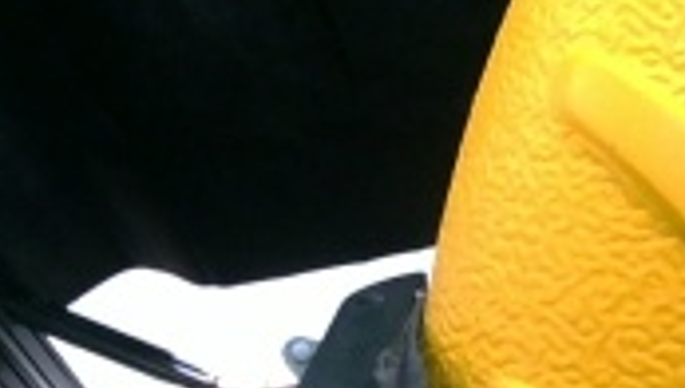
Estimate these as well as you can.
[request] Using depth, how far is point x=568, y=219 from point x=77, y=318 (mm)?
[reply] Roughly 1616 millimetres.
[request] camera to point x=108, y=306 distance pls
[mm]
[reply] Roughly 1653 millimetres.
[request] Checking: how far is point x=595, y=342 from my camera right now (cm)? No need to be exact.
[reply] It's roughly 7 centimetres from the lens.
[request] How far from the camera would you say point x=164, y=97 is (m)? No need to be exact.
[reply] It's 1.37 metres away.
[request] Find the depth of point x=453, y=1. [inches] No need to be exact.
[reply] About 47 inches.
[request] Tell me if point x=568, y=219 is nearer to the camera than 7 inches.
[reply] Yes.
